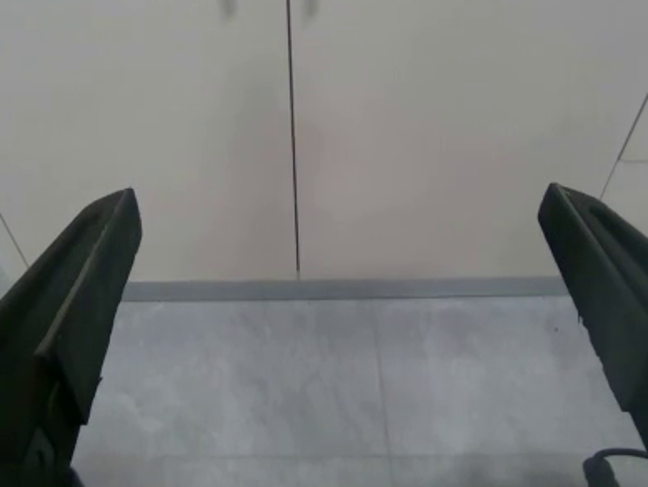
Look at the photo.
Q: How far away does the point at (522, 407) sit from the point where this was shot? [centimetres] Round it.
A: Around 85 cm.
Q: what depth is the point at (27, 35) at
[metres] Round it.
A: Around 0.55 m.
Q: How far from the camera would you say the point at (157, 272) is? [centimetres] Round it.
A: Around 84 cm.
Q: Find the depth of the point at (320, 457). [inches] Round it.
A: Around 31 in.
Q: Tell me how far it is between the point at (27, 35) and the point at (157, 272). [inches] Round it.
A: Around 15 in.
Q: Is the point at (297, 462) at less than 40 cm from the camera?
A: No.
